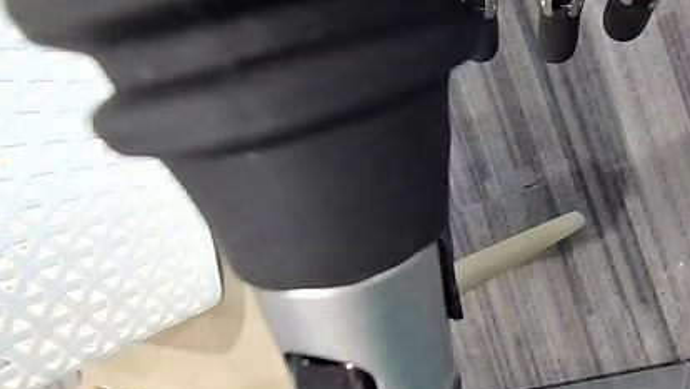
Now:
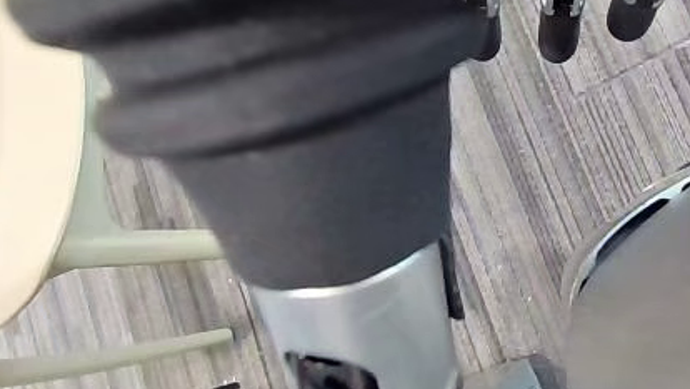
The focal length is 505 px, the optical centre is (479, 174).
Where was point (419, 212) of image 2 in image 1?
on the gripper
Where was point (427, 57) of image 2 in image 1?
on the gripper
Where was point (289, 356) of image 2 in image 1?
on the gripper
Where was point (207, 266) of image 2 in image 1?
hidden
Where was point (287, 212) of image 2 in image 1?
on the gripper
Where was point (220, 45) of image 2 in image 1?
on the gripper
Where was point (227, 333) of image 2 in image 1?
hidden
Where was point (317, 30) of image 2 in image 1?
on the gripper
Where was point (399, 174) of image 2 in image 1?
on the gripper
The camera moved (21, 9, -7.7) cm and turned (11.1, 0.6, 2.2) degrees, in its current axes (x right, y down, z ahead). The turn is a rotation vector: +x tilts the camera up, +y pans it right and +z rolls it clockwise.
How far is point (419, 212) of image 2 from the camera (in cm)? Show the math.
Same point in image 1: it moves with the camera, so can't triangulate
Depth by eye: about 6.4 cm
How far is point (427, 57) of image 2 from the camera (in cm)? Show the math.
Same point in image 1: it moves with the camera, so can't triangulate
Depth by eye: about 5.6 cm
